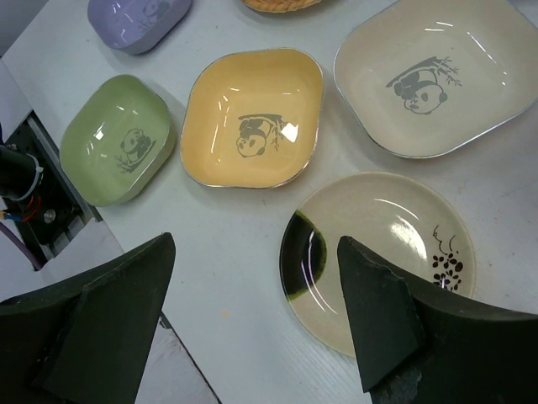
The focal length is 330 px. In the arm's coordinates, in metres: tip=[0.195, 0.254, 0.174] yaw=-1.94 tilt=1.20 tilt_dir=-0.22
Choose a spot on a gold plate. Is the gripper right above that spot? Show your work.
Gold plate: pixel (361, 210)
Spot straight below the gripper: (323, 272)
Gap right in the picture: about 0.036 m
Gap up in the picture: about 0.052 m
Picture right, in the arm's axes = (cos(yaw), sin(yaw)) = (cos(-1.94), sin(-1.94)) = (-0.361, -0.933)
Picture up, in the arm's axes = (-sin(yaw), cos(yaw)) = (0.933, -0.361)
Move = gap right * picture right + gap up * picture up = 0.036 * (-0.361, -0.933) + 0.052 * (0.933, -0.361) = (0.036, -0.052) m
New position = tip + move = (0.195, 0.254) + (0.036, -0.052) = (0.231, 0.202) m
Length of the move = sqrt(0.036^2 + (-0.052)^2) = 0.063 m
Lined up (within 0.02 m)? 0.063 >= 0.02, so no
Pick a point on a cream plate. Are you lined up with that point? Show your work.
Cream plate: pixel (429, 76)
Spot straight below the gripper: (323, 272)
Gap right in the picture: about 0.103 m
Gap up in the picture: about 0.173 m
Picture right, in the arm's axes = (cos(yaw), sin(yaw)) = (cos(-1.94), sin(-1.94)) = (-0.361, -0.933)
Picture up, in the arm's axes = (-sin(yaw), cos(yaw)) = (0.933, -0.361)
Move = gap right * picture right + gap up * picture up = 0.103 * (-0.361, -0.933) + 0.173 * (0.933, -0.361) = (0.124, -0.159) m
New position = tip + move = (0.195, 0.254) + (0.124, -0.159) = (0.319, 0.095) m
Length of the move = sqrt(0.124^2 + (-0.159)^2) = 0.202 m
Lined up (within 0.02 m)? 0.202 >= 0.02, so no
